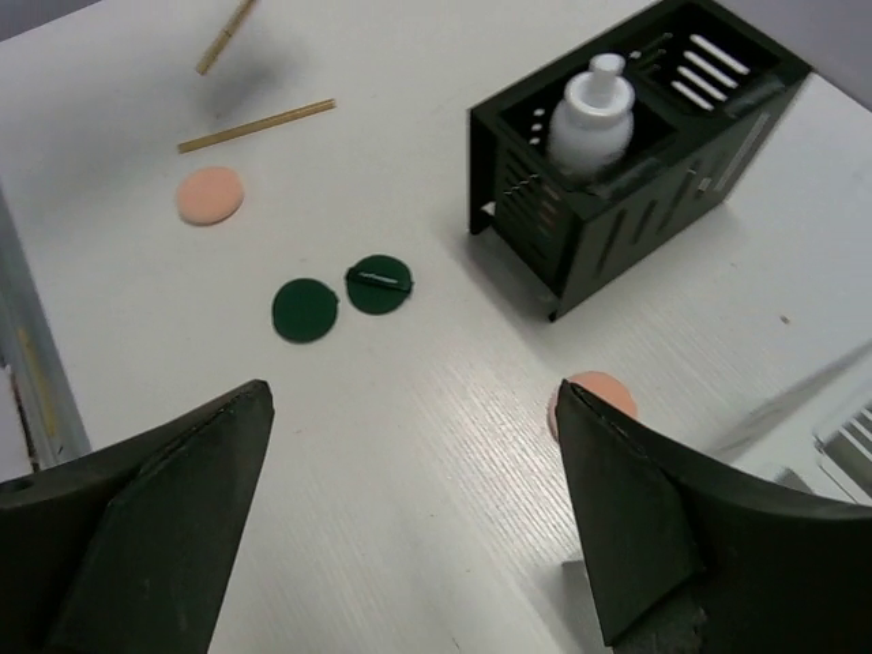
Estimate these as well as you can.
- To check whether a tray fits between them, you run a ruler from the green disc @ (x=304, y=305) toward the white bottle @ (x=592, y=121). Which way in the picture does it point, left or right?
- Right
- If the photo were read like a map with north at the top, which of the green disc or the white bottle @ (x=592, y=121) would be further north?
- The white bottle
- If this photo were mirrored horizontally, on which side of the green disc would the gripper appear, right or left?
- Left
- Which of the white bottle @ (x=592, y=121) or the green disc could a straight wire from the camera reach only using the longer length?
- The green disc
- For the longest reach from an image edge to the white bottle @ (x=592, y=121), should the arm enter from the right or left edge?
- Left
